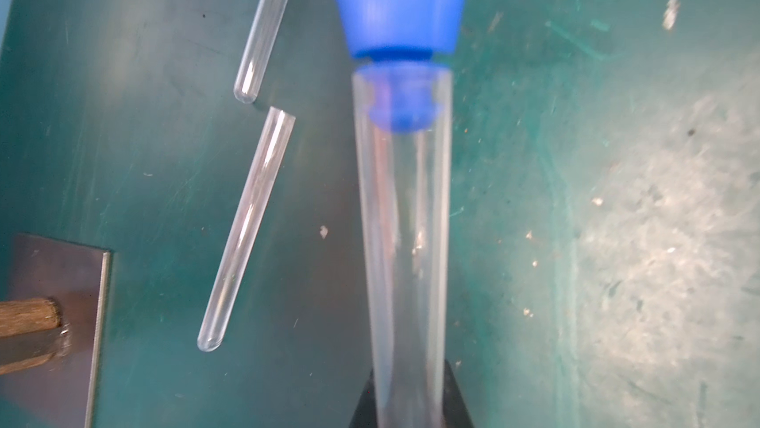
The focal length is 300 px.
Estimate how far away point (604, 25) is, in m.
0.130
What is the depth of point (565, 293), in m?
0.130
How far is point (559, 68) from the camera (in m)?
0.135
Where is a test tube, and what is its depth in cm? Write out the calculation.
Location: (277, 128)
Endpoints: (203, 351), (283, 111)
Apparent span = √((283 − 203)² + (351 − 111)²) = 253 px
Real span ≈ 15.3 cm
Distance from the camera = focal length × real span / apparent span = 300 × 15.3 / 253 = 18.1 cm
